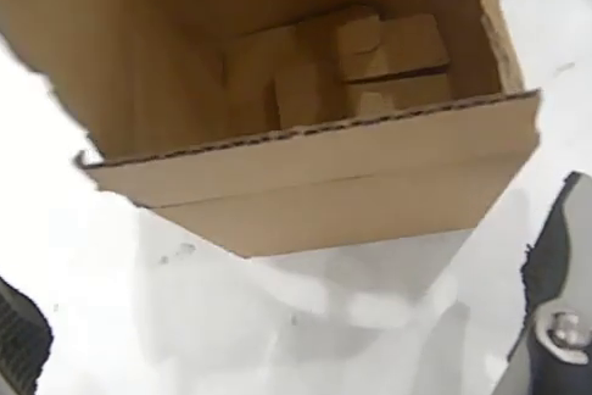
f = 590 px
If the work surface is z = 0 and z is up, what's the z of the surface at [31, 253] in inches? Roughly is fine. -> 0 inches
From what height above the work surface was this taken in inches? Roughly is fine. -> 8 inches
